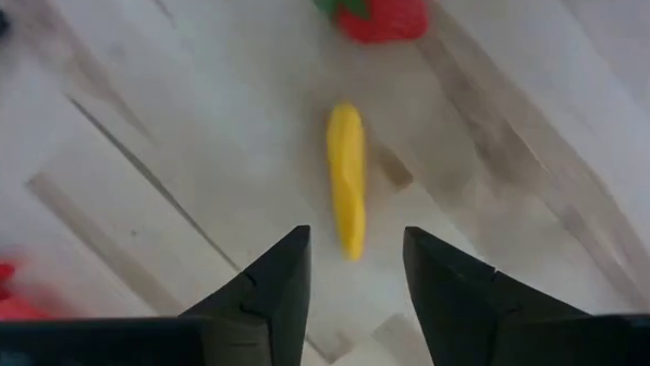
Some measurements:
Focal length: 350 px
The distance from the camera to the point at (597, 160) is 14.9 cm.
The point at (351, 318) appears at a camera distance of 16.5 cm.
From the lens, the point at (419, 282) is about 9.2 cm away.
